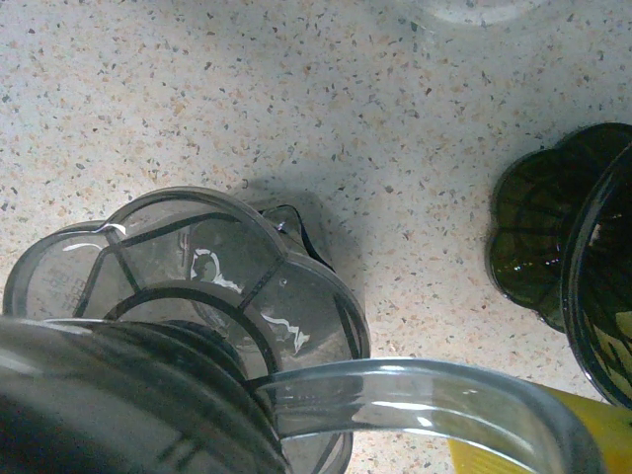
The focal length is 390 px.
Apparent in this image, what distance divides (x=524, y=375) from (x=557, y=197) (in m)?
0.096

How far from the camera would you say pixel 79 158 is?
0.193m

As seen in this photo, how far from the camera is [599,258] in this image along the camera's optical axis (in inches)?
7.22

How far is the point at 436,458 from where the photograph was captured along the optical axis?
0.212 metres

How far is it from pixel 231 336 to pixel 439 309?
134 millimetres

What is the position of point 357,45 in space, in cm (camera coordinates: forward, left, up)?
(17.7, -1.9, 9.0)

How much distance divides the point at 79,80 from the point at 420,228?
181 millimetres

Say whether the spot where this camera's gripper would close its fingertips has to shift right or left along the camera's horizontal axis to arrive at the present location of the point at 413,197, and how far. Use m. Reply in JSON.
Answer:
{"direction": "right", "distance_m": 0.045}

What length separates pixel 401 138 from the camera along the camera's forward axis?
183 mm

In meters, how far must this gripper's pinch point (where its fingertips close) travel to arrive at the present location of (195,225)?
0.049

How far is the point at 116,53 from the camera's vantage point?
7.20 inches

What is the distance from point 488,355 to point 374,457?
0.278 feet

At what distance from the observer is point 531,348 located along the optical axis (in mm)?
198

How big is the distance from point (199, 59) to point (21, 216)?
0.124 metres

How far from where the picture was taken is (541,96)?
17.7cm

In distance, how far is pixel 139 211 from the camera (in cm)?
9.3

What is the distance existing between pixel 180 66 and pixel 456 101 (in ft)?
0.431

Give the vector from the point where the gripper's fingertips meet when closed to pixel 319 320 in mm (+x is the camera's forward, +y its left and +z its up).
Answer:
(1, 1, 15)

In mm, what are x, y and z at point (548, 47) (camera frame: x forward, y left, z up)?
(173, -104, 87)

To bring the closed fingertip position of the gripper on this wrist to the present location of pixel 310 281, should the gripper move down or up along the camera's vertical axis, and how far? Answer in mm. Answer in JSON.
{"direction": "up", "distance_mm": 25}

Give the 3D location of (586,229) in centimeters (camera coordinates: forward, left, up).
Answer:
(10.5, -7.4, 0.3)

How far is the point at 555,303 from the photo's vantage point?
0.175 meters
